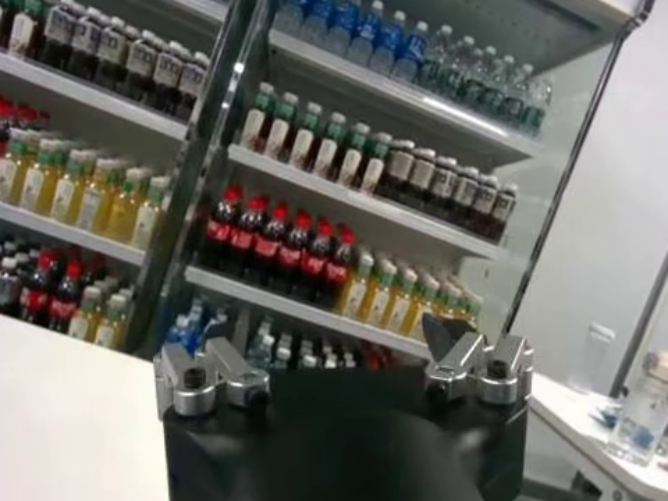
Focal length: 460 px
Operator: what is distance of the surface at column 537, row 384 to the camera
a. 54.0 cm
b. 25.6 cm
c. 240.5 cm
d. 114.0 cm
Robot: d.
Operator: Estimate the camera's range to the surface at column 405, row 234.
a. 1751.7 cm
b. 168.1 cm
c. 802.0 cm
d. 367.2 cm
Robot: b.
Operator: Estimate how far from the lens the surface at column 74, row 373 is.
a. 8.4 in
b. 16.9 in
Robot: b.
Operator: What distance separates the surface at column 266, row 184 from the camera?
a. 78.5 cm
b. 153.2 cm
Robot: b.
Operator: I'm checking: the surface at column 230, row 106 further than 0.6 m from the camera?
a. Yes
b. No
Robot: a.
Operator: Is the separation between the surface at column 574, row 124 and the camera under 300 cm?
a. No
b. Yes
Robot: b.
